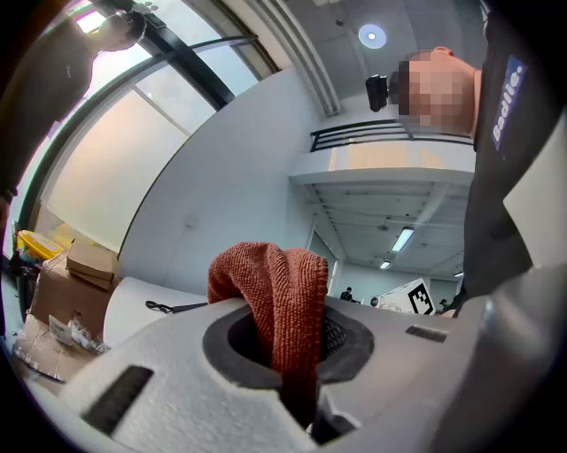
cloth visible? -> yes
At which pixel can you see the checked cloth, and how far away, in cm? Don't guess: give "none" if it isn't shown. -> none
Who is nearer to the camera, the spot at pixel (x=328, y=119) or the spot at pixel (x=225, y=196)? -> the spot at pixel (x=225, y=196)
